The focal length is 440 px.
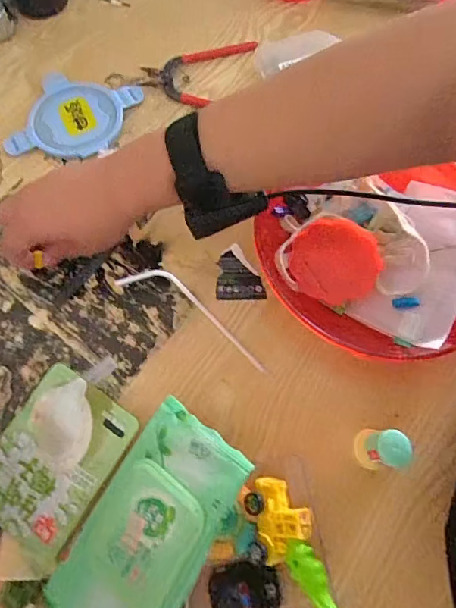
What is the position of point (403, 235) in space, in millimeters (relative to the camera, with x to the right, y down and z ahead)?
(154, -62, 388)

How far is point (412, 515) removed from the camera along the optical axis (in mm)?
352

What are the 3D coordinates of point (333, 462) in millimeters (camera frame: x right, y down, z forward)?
(80, 119, 357)

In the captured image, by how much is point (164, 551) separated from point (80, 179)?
0.844ft

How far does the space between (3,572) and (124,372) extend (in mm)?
151

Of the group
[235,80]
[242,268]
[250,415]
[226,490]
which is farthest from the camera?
[235,80]

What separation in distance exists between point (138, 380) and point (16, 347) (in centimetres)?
10.9

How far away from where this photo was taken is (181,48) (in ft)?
1.70

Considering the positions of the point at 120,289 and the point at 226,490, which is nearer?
the point at 226,490

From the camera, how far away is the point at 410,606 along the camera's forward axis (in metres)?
0.33

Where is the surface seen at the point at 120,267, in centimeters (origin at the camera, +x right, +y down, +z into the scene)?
(-9.9, -3.4, 39.5)

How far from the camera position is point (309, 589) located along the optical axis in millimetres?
293

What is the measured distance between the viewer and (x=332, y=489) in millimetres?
352

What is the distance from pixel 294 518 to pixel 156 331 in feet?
0.56

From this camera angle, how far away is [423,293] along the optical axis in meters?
0.38

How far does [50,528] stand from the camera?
314 mm

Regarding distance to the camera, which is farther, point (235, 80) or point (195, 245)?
point (235, 80)

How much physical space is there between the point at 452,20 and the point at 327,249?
19.2 centimetres

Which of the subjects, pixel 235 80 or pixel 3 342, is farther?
pixel 235 80

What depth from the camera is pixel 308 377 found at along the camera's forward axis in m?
0.38

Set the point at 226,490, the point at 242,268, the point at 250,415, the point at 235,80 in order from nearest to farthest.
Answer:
the point at 226,490 → the point at 250,415 → the point at 242,268 → the point at 235,80

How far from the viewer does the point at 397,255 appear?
38.6 cm

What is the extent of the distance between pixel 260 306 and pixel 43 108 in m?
0.32
